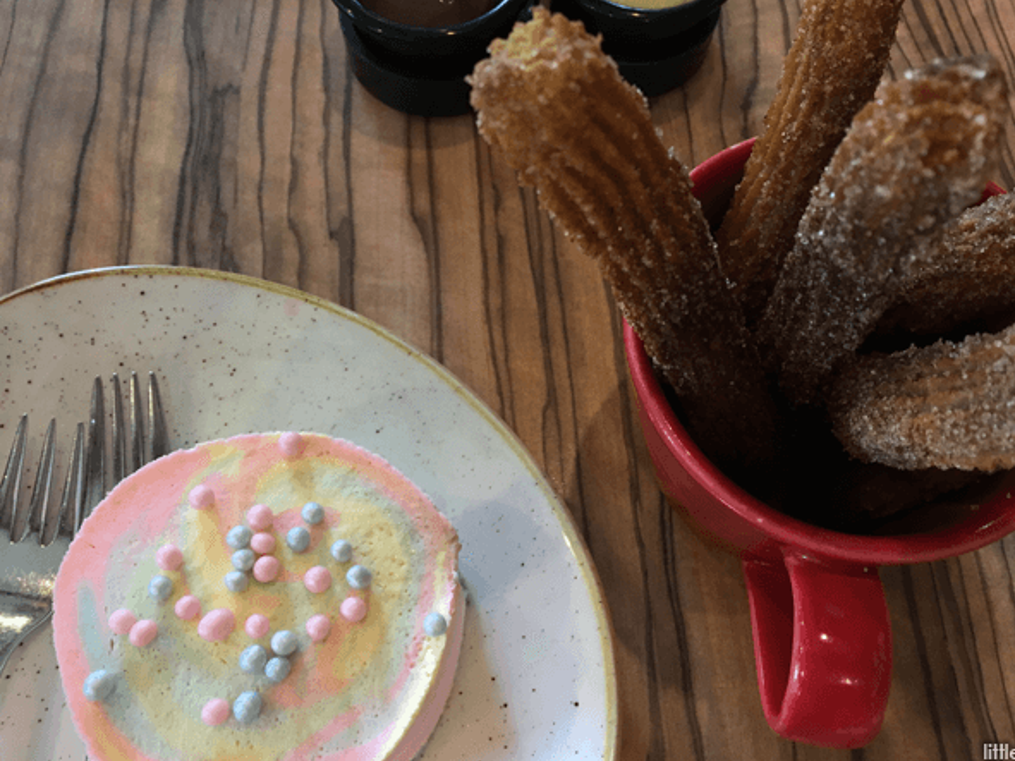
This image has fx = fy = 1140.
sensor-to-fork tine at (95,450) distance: 29 centimeters.
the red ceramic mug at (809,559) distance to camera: 24 centimeters.
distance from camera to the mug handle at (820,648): 23 centimeters.
